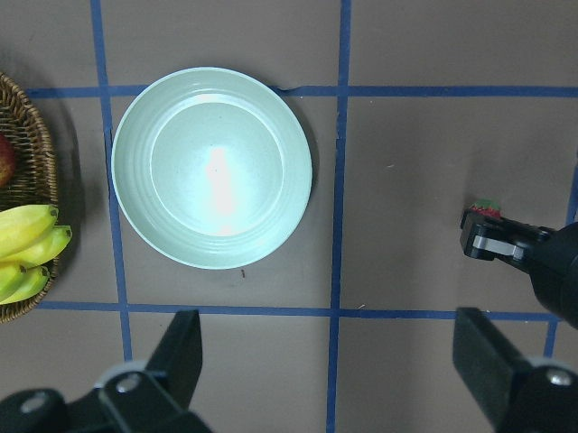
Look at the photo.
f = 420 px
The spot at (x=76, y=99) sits 0.424 m from the camera.
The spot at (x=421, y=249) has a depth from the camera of 0.447 m.
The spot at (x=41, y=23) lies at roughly 0.409 m from the camera.
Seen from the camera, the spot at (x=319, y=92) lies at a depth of 0.413 m.
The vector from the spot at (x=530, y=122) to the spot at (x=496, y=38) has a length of 0.088 m.
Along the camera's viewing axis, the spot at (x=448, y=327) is 0.467 m out.
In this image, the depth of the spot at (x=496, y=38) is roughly 0.396 m.
